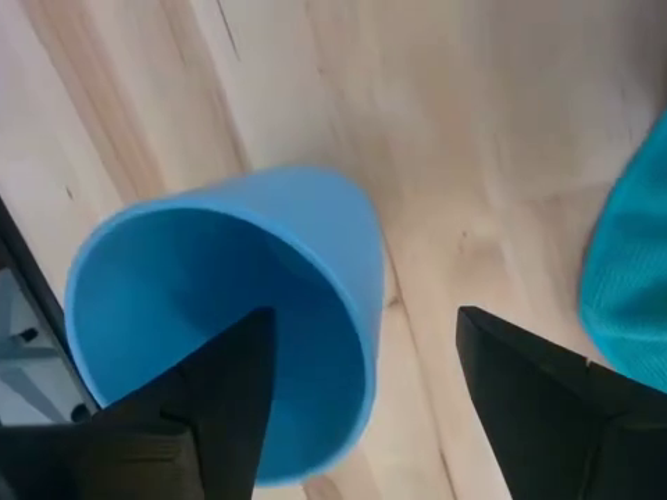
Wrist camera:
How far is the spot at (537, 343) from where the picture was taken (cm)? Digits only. 8.6
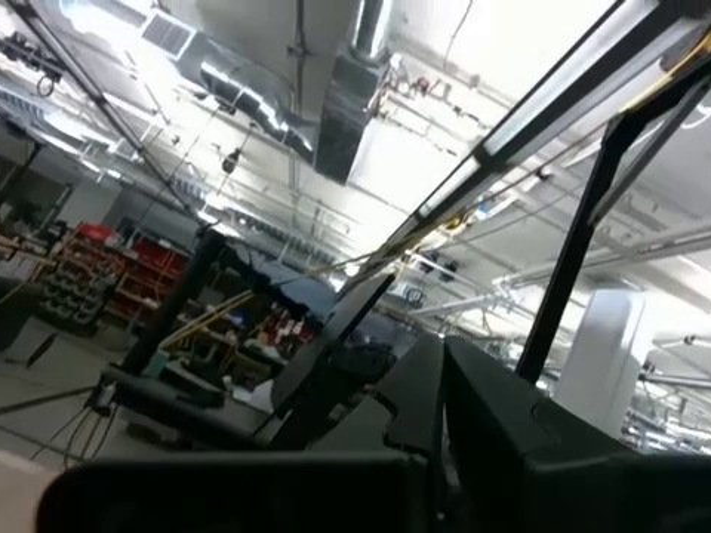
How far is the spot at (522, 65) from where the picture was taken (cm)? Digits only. 246.0
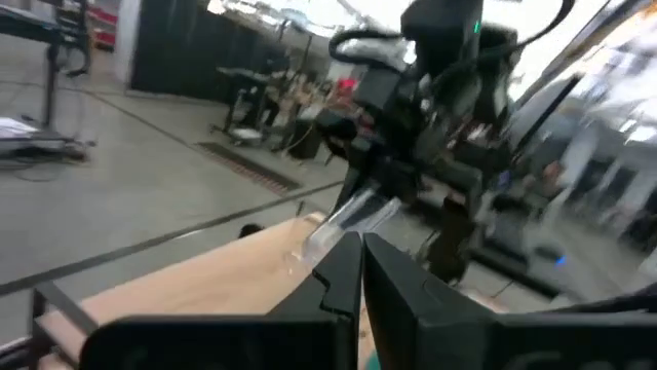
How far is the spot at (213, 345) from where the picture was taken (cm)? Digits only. 3.5
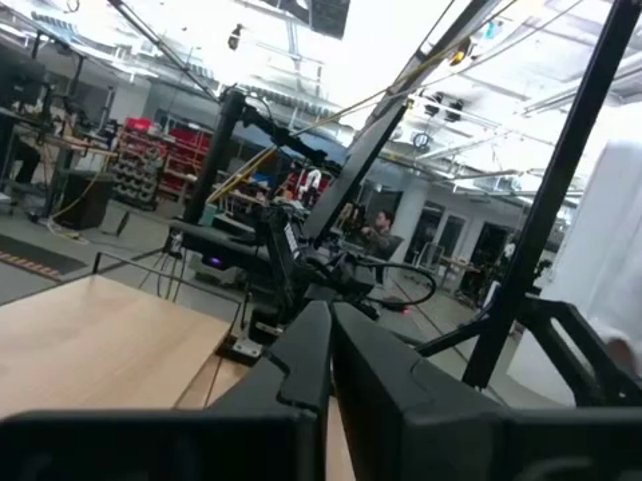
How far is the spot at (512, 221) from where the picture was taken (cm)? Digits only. 456.1
